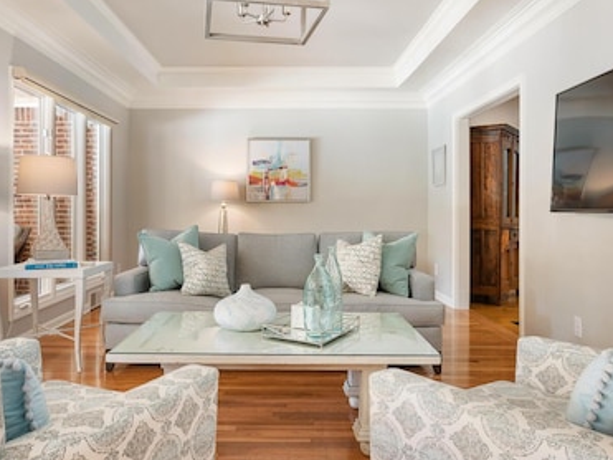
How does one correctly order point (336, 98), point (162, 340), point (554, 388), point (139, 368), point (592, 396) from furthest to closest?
point (336, 98)
point (139, 368)
point (162, 340)
point (554, 388)
point (592, 396)

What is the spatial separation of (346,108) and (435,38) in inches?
78.6

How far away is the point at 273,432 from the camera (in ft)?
8.11

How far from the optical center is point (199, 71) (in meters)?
5.60

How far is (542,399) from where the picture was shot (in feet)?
5.47

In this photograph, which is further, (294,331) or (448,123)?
(448,123)

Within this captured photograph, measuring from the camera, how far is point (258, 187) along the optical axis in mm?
6101

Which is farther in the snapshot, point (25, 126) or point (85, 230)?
point (85, 230)

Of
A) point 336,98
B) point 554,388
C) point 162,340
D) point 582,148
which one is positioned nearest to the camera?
point 554,388

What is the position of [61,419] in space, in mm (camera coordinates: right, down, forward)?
(-537, 413, 1161)

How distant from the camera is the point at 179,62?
17.5 ft

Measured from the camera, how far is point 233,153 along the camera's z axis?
6.11 metres

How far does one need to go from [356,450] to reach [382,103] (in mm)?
4504

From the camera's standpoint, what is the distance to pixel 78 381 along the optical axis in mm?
3129

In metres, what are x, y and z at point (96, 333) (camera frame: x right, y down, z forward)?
(-1.71, 0.83, 4.28)

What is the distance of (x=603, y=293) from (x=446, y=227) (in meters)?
2.65

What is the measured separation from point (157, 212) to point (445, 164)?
10.8 feet

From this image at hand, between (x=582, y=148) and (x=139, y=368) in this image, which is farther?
(x=139, y=368)

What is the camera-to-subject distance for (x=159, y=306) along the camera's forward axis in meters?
3.41

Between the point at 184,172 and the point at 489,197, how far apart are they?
343cm

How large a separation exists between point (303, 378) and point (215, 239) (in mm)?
1404

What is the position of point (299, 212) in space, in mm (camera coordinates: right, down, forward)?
(-88, -211, 6191)

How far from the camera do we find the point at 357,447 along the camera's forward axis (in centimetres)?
234
